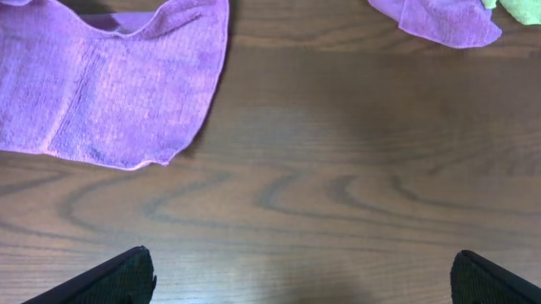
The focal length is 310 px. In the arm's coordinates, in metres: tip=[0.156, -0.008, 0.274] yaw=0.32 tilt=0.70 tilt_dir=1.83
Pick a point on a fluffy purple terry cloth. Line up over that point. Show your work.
Fluffy purple terry cloth: pixel (108, 76)
Going straight down, the gripper lands at: (285, 253)
Gap right in the picture ≈ -0.239 m
Gap up in the picture ≈ 0.219 m
Picture right, in the arm's axes = (cos(yaw), sin(yaw)) = (cos(0.32), sin(0.32)) = (0.949, 0.315)
Picture up, in the arm's axes = (-sin(yaw), cos(yaw)) = (-0.315, 0.949)
Move = gap right × picture right + gap up × picture up = -0.239 × (0.949, 0.315) + 0.219 × (-0.315, 0.949) = (-0.296, 0.133) m
Target = tip + move = (0.156, -0.008) + (-0.296, 0.133) = (-0.140, 0.125) m
Distance to move = √((-0.296)² + 0.133²) = 0.325 m
Lined up before the move (within 0.02 m)? 0.325 ≥ 0.02, so no
